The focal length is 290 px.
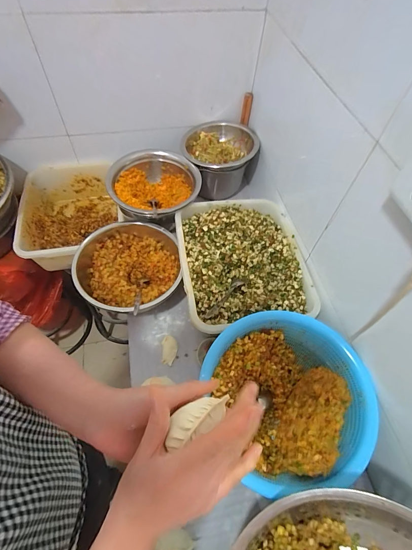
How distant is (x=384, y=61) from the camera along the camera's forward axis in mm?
928

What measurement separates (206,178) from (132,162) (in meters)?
0.230

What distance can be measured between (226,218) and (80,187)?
2.066 feet

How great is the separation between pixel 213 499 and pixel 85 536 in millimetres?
313

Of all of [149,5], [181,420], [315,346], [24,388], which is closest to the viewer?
[181,420]

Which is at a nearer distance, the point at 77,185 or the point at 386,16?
the point at 386,16

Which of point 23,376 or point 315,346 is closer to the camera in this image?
point 23,376

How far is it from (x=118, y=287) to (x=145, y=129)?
0.584 meters

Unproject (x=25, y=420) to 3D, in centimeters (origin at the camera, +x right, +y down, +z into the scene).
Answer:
(-20.8, 16.8, 32.7)

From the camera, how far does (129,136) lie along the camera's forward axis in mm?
978

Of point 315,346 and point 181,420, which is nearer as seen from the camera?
point 181,420

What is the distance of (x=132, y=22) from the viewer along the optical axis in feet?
2.438

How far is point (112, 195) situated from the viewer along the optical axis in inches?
31.51

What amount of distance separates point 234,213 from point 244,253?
0.465ft

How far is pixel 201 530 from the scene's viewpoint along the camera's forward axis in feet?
1.744

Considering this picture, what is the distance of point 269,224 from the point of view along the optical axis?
79.5cm

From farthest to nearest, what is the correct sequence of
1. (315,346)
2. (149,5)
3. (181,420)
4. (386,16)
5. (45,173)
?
(45,173) > (386,16) > (149,5) > (315,346) > (181,420)

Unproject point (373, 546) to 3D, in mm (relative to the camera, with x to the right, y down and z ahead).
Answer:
(259, 421, 440)

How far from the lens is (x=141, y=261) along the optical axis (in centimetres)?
78.9

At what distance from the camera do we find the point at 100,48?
78.0 centimetres

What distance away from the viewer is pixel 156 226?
2.591 ft

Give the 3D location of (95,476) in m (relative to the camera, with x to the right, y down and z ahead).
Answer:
(-0.190, 0.346, 0.485)

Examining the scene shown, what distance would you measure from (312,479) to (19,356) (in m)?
0.500
